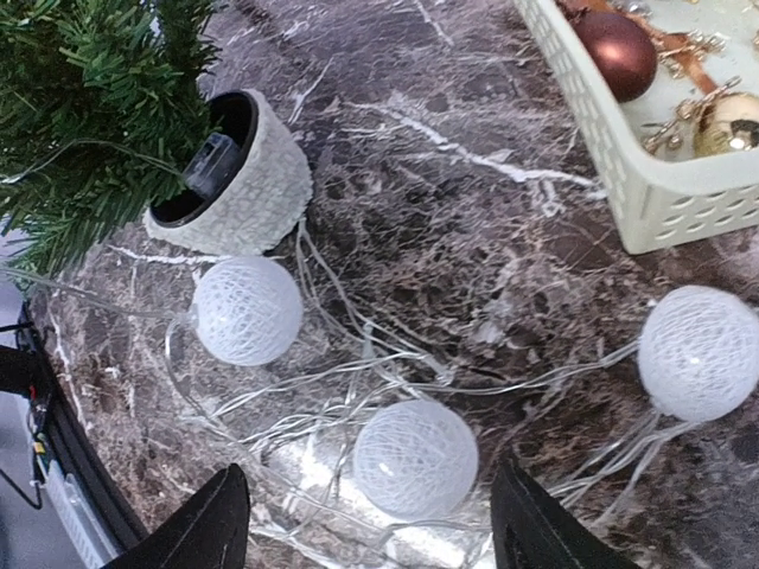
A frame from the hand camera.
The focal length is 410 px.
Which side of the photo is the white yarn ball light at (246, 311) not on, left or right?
right
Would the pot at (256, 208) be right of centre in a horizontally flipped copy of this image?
yes
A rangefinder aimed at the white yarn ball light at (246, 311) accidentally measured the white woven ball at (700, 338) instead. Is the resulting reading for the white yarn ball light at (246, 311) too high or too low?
too low
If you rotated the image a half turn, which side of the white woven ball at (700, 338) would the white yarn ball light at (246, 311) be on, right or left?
right
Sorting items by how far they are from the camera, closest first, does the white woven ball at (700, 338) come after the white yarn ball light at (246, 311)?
no
